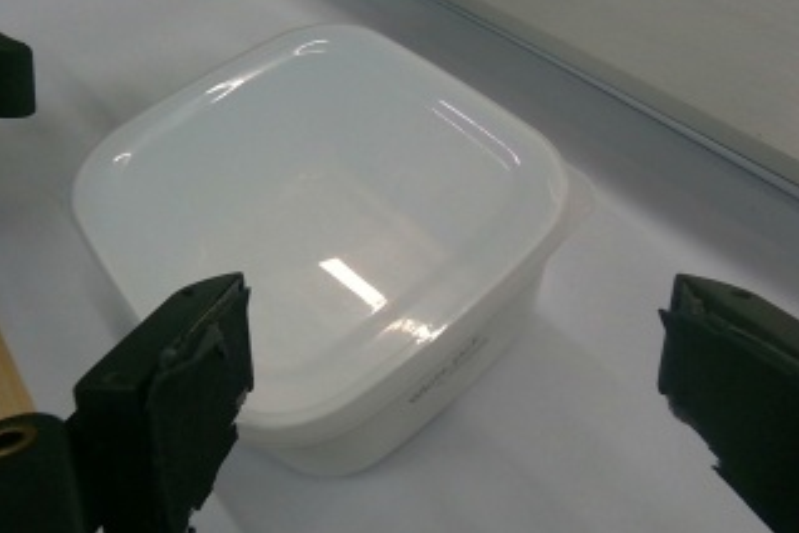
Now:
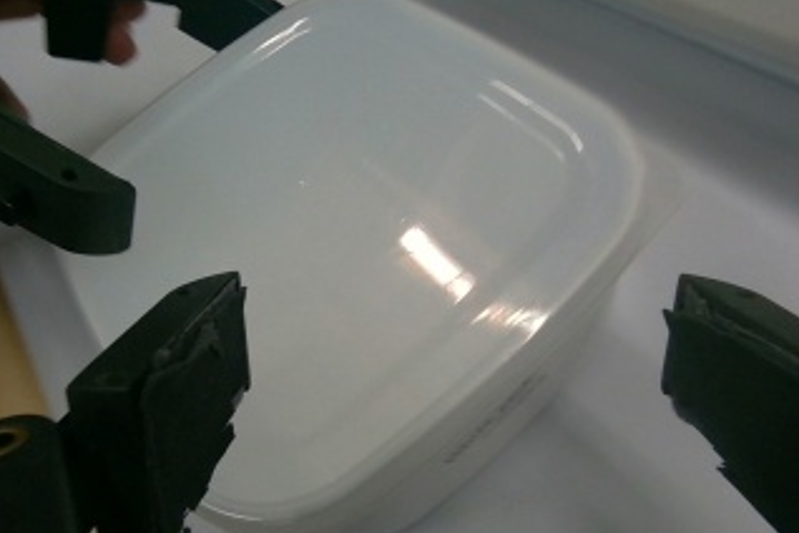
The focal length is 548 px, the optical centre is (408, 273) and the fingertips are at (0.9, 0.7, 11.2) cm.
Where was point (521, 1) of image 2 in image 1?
[470, 42]
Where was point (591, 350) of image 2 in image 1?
[522, 328]
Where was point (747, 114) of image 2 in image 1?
[642, 148]
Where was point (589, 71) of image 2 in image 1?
[523, 104]
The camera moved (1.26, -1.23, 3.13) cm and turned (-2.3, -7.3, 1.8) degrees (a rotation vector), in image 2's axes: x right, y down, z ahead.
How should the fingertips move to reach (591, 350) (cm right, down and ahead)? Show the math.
In image 1: (522, 328)
Lens distortion: small
Without the rotation = (522, 328) rotated by (2.3, 7.3, -1.8) degrees = (598, 303)
Disparity in y = 303 − 350 = -47 px
Pixels from centre = 303 − 273 = 30 px
Depth = (focal length × move down − pixels from centre × move ahead) / disparity = (548 × (-1.23) − 30 × 3.13) / (-47) = (-674.04 − 93.9) / (-47) = -767.94 / (-47) = 16.3 cm
Right of the camera = (x − centre x) × depth / focal length = (591 − 408) × 16.3 / 548 = 5.4 cm
Down from the camera = (y − centre y) × depth / focal length = (350 − 273) × 16.3 / 548 = 2.3 cm
From the fingertips = (right, down, depth) − fingertips = (5.4, 2.3, 16.3) − (0.9, 0.7, 11.2) = (4.5, 1.6, 5.1) cm
Between the fingers? no
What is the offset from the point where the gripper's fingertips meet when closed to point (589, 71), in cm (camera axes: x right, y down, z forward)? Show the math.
In image 1: (523, 104)
Lens distortion: small
Without the rotation = (523, 104) rotated by (2.3, 7.3, -1.8) degrees = (594, 68)
Disparity in x = 594 − 589 = 5 px, too small to triangulate
Estimated depth ≈ 20.8 cm
Right of the camera = (x − centre x) × depth / focal length = (589 − 408) × 20.8 / 548 = 6.9 cm
Down from the camera = (y − centre y) × depth / focal length = (71 − 273) × 20.8 / 548 = -7.7 cm
From the fingertips = (right, down, depth) − fingertips = (6.9, -7.7, 20.8) − (0.9, 0.7, 11.2) = (6.0, -8.4, 9.6) cm
Between the fingers? no
